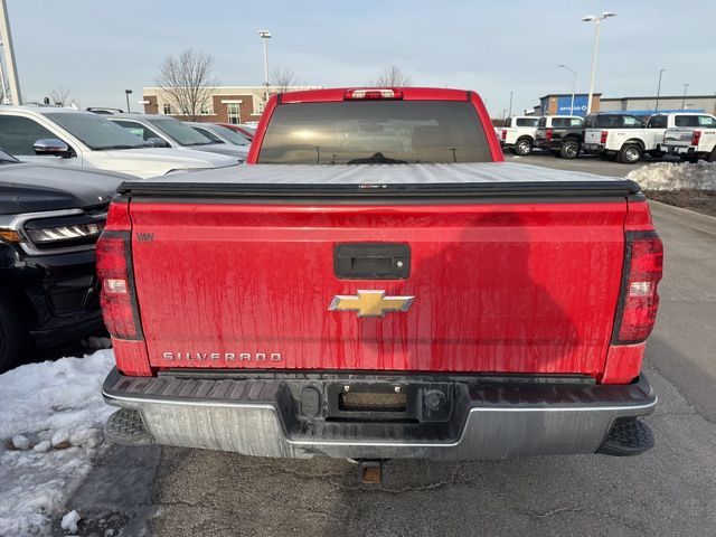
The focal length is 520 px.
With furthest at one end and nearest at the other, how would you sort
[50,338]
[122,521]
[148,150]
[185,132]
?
[185,132] → [148,150] → [50,338] → [122,521]

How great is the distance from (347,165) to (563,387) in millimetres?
2314

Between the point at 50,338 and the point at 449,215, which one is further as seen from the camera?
the point at 50,338

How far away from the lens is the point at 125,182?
6.98 ft

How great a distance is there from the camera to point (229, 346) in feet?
7.04

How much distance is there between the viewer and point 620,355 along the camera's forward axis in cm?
207

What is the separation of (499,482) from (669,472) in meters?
0.98

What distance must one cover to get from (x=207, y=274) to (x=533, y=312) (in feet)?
4.27

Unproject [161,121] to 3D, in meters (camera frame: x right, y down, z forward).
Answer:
(-4.29, -3.22, 11.27)

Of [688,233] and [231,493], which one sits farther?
[688,233]

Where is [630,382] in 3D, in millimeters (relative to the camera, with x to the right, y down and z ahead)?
(1127, 470, 2133)

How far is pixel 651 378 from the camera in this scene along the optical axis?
4043 mm

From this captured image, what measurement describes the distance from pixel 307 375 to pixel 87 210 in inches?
116

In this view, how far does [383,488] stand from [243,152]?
9.50 meters

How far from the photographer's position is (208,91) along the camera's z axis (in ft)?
144

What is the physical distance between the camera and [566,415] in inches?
78.8

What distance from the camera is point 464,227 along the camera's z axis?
6.52 ft

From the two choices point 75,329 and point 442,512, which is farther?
point 75,329

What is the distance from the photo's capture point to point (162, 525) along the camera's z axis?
2475 mm

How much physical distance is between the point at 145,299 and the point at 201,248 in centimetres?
33

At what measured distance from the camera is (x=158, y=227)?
6.71 feet

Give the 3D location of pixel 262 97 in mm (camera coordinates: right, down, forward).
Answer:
(-12454, -22214, 67125)

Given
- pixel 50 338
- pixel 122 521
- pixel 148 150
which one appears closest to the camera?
pixel 122 521
